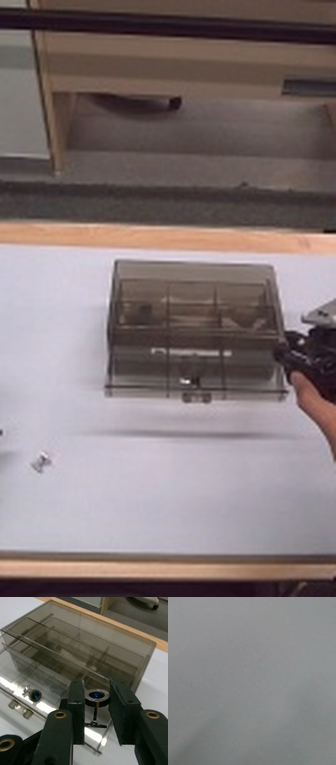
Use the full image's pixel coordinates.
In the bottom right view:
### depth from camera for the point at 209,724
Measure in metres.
0.14 metres

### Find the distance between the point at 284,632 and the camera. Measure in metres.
0.17 metres

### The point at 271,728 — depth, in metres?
0.13 metres

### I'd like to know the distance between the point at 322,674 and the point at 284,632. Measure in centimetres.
4 centimetres

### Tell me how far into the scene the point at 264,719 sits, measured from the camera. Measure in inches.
5 inches

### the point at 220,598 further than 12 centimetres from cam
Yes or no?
yes

